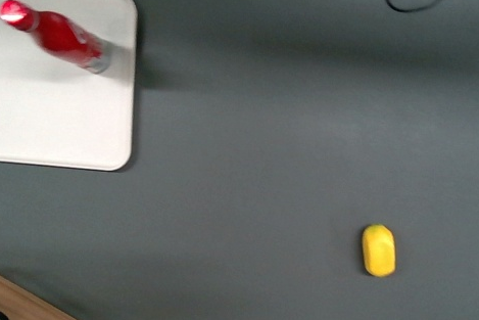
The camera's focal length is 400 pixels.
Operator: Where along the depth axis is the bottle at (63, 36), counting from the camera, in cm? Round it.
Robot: The bottle at (63, 36) has a depth from the camera of 48 cm.
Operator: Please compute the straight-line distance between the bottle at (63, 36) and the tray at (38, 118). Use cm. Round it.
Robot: The Euclidean distance from the bottle at (63, 36) to the tray at (38, 118) measures 18 cm.
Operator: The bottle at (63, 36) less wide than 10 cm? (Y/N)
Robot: Y
